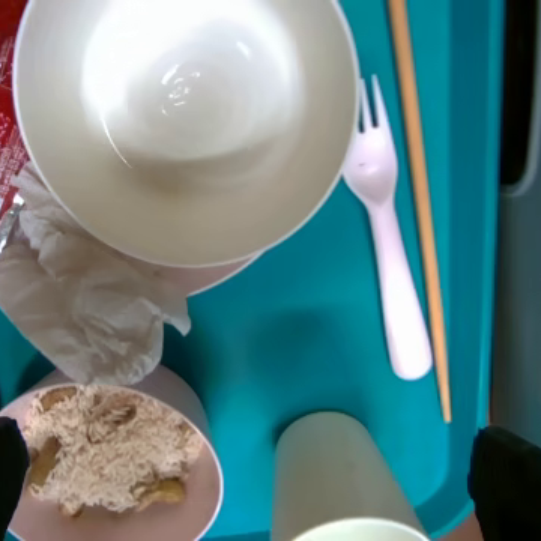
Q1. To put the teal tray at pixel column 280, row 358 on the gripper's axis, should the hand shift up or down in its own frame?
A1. down

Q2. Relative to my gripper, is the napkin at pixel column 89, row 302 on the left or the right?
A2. left

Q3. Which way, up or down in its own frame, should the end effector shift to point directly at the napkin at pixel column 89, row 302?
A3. down

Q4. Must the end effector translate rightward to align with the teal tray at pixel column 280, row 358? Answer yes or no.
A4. yes

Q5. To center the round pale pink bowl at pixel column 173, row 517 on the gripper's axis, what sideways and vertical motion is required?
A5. left by 4.1 centimetres and down by 16.7 centimetres

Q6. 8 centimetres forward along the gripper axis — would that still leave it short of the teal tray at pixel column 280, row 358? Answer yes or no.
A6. yes

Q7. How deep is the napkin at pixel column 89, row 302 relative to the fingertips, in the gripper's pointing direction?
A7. 9.3 centimetres

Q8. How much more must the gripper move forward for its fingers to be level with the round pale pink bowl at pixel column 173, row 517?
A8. 11.0 centimetres

